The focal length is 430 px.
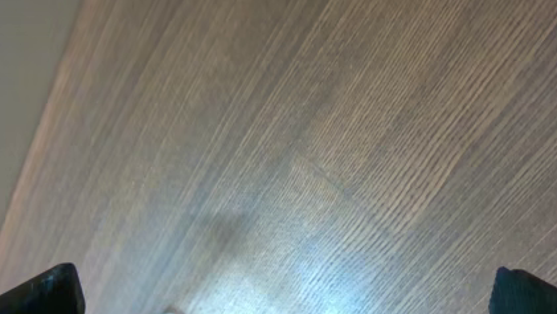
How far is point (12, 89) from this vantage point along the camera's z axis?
17.79 inches

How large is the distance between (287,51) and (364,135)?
8.9 cm

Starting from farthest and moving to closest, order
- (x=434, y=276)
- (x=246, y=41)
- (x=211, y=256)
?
(x=211, y=256)
(x=246, y=41)
(x=434, y=276)

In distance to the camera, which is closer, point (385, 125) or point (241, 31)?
point (385, 125)

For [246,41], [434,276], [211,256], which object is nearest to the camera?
[434,276]

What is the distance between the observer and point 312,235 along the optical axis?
333 millimetres

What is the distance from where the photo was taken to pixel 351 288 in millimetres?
322

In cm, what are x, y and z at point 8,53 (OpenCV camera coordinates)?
(-26.6, -10.2, 42.7)

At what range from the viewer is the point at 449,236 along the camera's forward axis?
28.3 cm

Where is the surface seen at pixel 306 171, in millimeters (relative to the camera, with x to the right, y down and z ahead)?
(22, 11, 331)

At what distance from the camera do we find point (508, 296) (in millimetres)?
89

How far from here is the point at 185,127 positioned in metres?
0.385

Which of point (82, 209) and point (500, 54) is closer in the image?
point (500, 54)

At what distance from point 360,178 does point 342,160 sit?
18 millimetres

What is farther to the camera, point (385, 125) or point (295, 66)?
point (295, 66)

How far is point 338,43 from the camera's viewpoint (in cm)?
30.7

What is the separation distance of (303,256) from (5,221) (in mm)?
407

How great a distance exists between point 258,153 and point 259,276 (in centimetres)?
10.2

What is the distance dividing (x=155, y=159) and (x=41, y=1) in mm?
192

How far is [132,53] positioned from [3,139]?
0.638 ft

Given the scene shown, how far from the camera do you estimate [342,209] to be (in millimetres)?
319

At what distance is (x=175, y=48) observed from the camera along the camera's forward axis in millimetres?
383

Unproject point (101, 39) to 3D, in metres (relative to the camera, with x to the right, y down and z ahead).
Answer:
(-0.177, -0.118, 0.430)
